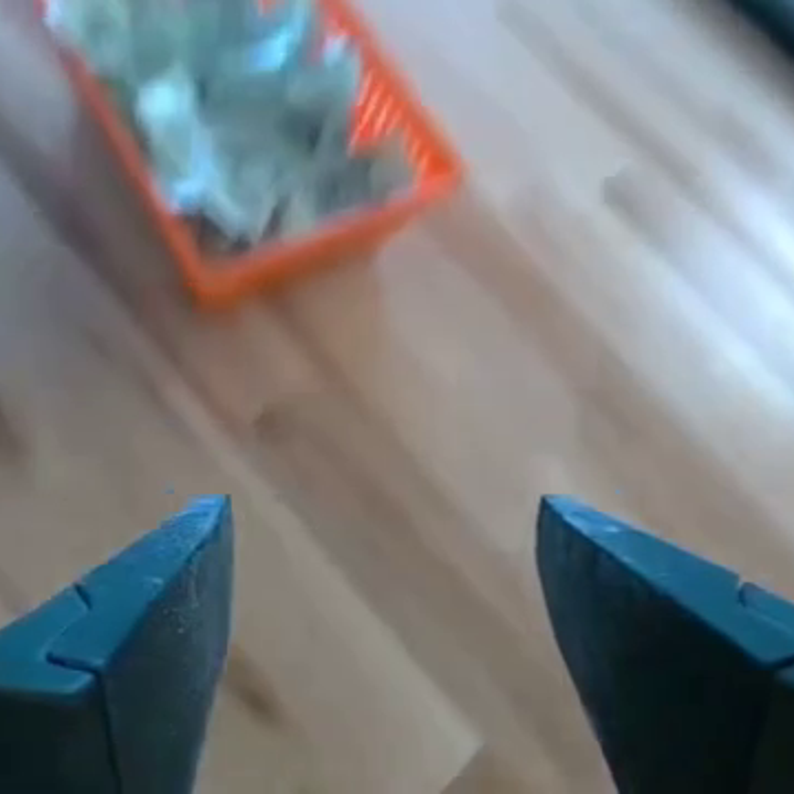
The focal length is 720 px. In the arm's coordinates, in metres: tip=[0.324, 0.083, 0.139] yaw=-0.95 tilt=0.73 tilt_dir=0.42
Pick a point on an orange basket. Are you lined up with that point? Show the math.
Orange basket: at (223, 279)
Where the gripper would land, going straight down: (277, 602)
Error right in the picture ≈ -0.026 m
Error up in the picture ≈ 0.102 m
Picture right, in the arm's axes = (cos(yaw), sin(yaw)) = (cos(-0.95), sin(-0.95)) = (0.582, -0.813)
Picture up, in the arm's axes = (-sin(yaw), cos(yaw)) = (0.813, 0.582)
Move = error right * picture right + error up * picture up = -0.026 * (0.582, -0.813) + 0.102 * (0.813, 0.582) = (0.068, 0.081) m
Goal = tip + move = (0.324, 0.083) + (0.068, 0.081) = (0.392, 0.164) m
Distance to move = sqrt(0.068^2 + 0.081^2) = 0.106 m
Lined up (within 0.02 m)? 0.106 >= 0.02, so no
